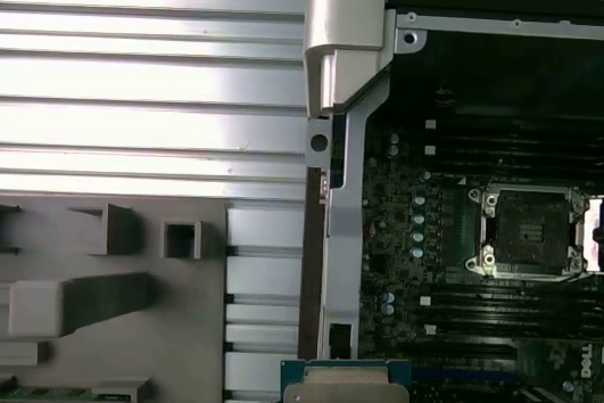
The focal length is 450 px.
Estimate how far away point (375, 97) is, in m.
0.225
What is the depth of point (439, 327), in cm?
35.4
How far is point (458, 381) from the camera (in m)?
0.335
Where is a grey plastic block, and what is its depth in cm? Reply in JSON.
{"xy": [46, 307], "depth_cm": 22.9}
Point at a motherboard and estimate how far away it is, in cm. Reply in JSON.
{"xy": [523, 241], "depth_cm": 35.7}
